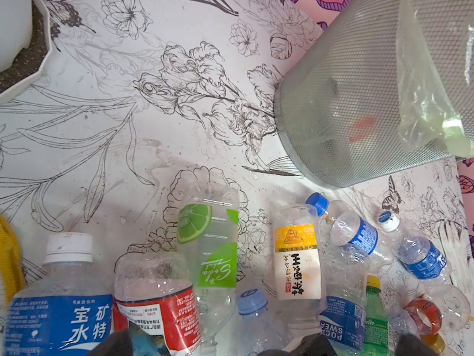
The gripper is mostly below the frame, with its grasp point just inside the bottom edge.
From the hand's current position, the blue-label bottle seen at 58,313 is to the left.
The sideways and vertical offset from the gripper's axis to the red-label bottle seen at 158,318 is 7.8 cm to the left and 7.7 cm down.
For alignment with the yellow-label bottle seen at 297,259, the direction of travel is right.
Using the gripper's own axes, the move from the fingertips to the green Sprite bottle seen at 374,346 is 14.4 cm to the right, 23.7 cm down and 16.8 cm forward.
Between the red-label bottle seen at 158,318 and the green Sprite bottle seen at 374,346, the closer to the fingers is the red-label bottle.
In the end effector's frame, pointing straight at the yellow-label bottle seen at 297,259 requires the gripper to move down.
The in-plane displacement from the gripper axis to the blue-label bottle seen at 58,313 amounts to 13.4 cm to the left and 5.6 cm down.
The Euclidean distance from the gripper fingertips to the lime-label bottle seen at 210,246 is 16.9 cm.
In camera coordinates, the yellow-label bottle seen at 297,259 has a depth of 32.0 cm.
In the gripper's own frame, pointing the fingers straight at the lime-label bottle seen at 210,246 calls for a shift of 5.1 cm to the left and 6.9 cm down.
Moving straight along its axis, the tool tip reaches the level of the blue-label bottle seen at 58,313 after 6.3 cm.
